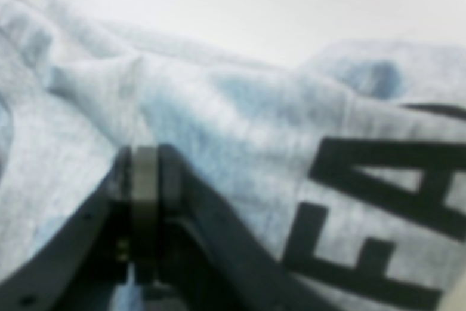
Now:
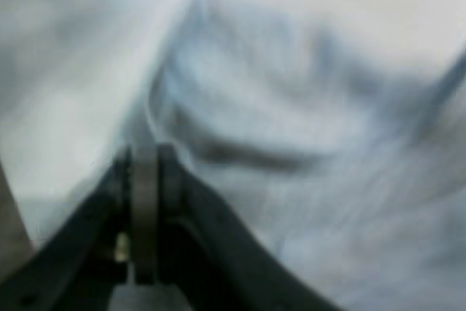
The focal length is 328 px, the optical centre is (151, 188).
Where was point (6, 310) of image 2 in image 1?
on the gripper
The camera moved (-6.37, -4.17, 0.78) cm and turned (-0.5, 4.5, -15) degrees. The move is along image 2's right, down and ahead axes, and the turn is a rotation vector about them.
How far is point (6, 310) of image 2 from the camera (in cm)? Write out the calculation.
In image 1: it moves with the camera, so can't triangulate
Depth by eye ~ 5.5 cm
